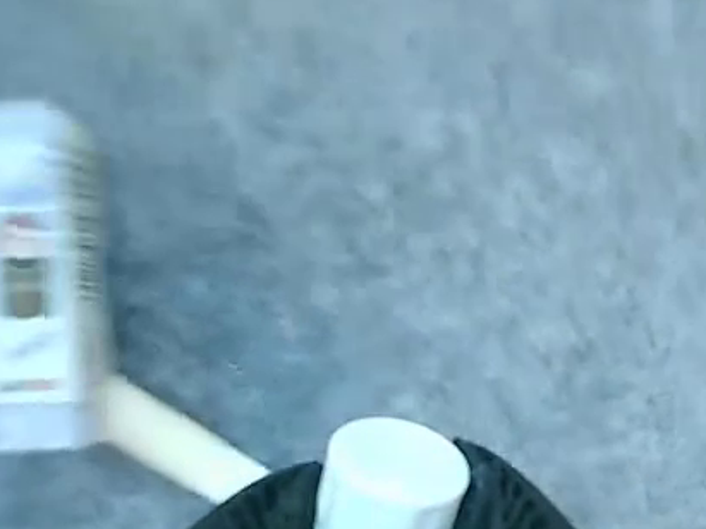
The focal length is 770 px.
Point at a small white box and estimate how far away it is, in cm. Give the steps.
Position in the image: (30, 201)
Endpoints: (20, 102), (49, 449)
Apparent span = sqrt((49 - 20)^2 + (449 - 102)^2) = 348 px
Real span ≈ 6.0 cm
Distance from the camera = focal length * real span / apparent span = 770 * 6.0 / 348 = 13.3 cm
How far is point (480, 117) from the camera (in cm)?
13.8
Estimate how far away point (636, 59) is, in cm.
13.2
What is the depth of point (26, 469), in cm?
17.1
